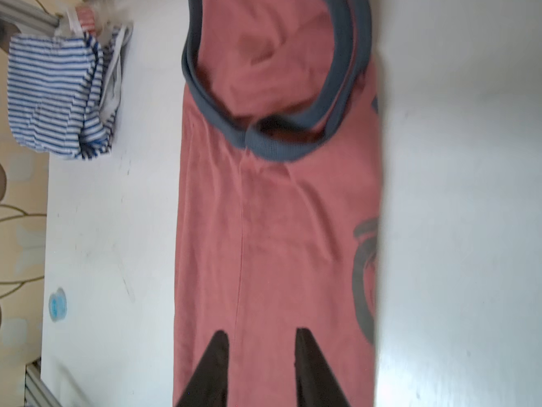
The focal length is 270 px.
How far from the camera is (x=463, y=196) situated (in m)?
0.180

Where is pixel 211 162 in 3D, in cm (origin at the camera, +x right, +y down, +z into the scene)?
(-6.6, -4.3, 29.6)

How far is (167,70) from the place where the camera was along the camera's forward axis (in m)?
0.340

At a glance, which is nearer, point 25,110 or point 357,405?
point 357,405

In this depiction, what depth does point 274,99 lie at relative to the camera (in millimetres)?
253

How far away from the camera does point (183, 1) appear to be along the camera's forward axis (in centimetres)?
32.2

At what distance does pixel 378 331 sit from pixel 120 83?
448 mm

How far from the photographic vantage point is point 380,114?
0.205 metres

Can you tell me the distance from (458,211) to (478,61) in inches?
3.52

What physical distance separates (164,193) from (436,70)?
1.004ft

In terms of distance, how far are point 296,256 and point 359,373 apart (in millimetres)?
94

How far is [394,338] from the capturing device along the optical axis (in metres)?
0.205

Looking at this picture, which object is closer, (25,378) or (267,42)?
(267,42)

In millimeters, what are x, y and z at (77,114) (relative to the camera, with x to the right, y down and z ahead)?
(-271, -117, 365)

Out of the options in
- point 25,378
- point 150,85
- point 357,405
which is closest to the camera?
point 357,405

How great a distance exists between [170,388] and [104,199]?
44.3cm

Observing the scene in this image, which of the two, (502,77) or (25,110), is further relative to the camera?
(25,110)

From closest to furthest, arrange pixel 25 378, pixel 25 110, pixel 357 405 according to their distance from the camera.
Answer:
pixel 357 405
pixel 25 110
pixel 25 378

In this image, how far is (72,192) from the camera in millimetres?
501

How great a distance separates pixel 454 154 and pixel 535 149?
1.50 inches

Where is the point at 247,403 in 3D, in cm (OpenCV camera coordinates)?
(-2.4, 18.3, 27.8)

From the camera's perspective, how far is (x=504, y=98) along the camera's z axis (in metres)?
0.167

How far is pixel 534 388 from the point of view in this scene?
0.545 ft
